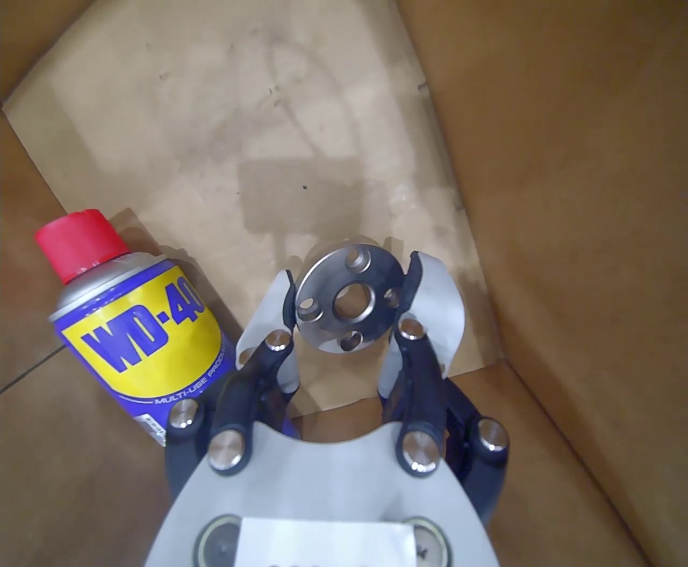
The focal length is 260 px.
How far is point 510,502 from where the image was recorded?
0.356 feet

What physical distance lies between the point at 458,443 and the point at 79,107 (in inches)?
9.18

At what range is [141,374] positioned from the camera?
0.12 metres

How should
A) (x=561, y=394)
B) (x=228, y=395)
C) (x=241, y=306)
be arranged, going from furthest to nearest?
(x=241, y=306) > (x=561, y=394) > (x=228, y=395)

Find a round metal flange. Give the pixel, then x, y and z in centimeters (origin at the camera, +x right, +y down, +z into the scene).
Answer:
[348,298], at (0.5, 1.3, 12.6)

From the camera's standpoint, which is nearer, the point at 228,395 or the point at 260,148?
the point at 228,395

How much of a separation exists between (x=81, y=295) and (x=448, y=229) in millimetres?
182

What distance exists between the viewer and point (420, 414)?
0.211ft

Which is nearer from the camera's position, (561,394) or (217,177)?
(561,394)

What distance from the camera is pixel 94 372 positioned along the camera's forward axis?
11.5 cm

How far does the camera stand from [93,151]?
0.14 m

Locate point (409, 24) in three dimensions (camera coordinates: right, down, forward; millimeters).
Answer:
(31, -108, 103)

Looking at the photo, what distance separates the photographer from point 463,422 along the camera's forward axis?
7.4 centimetres

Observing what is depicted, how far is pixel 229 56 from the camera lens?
0.12m

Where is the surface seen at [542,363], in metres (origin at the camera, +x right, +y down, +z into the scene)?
(0.100, 0.044, 0.119)

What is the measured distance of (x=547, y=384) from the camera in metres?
0.12

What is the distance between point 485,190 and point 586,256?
0.172ft

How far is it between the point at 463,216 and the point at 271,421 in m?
0.13

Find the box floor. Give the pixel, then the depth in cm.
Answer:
[258,107], 12.4 cm
